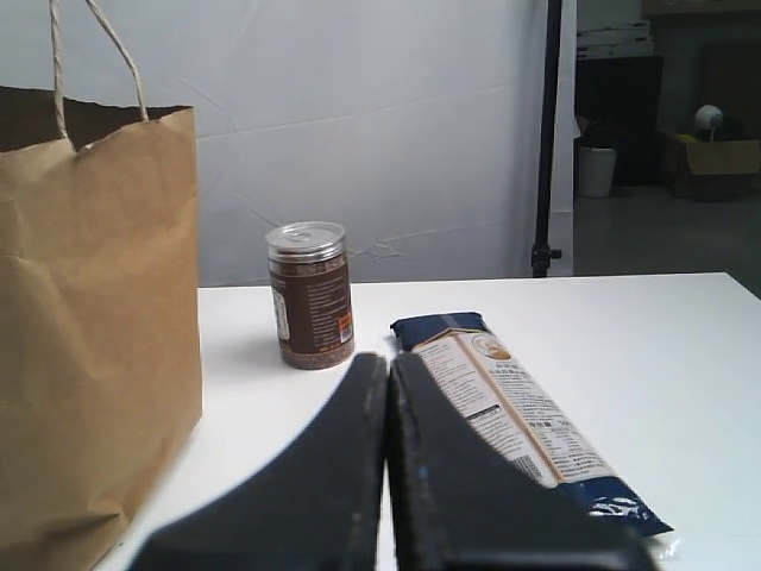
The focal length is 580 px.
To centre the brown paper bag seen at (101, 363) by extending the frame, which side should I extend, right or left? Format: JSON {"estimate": "left"}
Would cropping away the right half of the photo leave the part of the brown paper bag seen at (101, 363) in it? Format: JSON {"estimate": "yes"}
